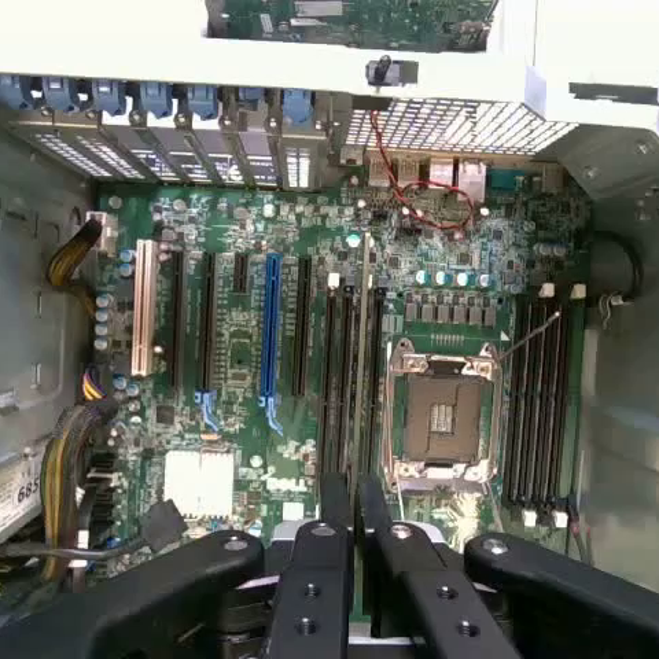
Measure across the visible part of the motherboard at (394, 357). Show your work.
Real size ~ 31.7 cm
Edge pixels: (93, 353), (576, 360)
Size in pixels = sqrt((576 - 93)**2 + (360 - 353)**2) = 483 px
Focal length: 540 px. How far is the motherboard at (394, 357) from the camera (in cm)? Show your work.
Depth = focal length * real size / size in pixels = 540 * 31.7 / 483 = 35.4 cm
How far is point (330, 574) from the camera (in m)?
0.092
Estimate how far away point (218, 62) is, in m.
0.198
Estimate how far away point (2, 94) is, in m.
0.229
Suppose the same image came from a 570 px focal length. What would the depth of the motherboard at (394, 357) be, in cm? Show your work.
Depth = focal length * real size / size in pixels = 570 * 31.7 / 483 = 37.4 cm
